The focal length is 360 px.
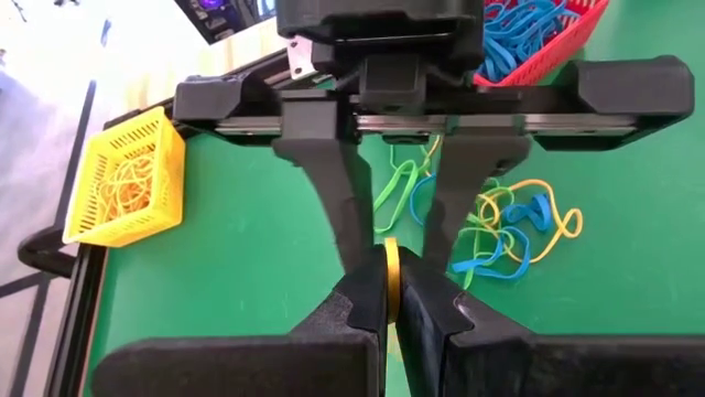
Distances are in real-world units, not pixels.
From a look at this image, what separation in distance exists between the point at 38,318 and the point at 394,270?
2.06 m

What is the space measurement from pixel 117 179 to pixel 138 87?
228 millimetres

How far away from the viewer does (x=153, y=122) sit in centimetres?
44.1

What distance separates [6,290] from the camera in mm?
1674

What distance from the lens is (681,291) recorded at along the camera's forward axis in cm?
24.0

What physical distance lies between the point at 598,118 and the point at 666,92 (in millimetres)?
24

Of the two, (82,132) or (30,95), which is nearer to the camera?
(82,132)

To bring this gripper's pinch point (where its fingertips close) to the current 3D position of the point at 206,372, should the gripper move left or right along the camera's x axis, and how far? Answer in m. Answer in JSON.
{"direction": "left", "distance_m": 0.025}

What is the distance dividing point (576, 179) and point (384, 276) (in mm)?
280

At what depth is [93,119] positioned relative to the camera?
2.16 meters

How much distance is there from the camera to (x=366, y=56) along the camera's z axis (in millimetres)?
129

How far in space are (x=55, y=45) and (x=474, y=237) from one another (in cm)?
383.0

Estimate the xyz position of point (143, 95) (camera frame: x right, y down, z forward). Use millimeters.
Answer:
(-336, -169, 560)

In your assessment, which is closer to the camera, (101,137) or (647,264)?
(647,264)

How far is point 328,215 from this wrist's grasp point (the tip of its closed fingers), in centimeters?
4.5

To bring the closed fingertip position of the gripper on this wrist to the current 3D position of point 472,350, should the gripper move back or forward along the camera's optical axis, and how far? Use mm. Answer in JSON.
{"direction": "back", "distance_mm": 61}

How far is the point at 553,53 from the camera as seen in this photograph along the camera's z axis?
0.31 meters

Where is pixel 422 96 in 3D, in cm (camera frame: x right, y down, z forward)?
(2.4, -3.8, 12.7)

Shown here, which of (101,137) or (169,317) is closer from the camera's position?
(169,317)

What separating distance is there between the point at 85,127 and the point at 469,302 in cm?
270.8

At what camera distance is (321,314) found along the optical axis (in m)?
0.07

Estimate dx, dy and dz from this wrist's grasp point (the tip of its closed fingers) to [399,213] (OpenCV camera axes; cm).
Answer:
(2.9, -0.9, 21.6)

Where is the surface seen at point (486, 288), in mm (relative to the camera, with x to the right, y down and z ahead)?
(102, 68, 279)

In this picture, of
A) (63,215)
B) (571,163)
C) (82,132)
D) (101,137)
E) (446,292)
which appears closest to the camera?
(446,292)

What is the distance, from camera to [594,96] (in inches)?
4.27

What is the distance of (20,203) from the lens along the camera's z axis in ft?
6.49

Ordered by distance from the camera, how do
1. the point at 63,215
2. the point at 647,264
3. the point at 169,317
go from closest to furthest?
the point at 647,264
the point at 169,317
the point at 63,215
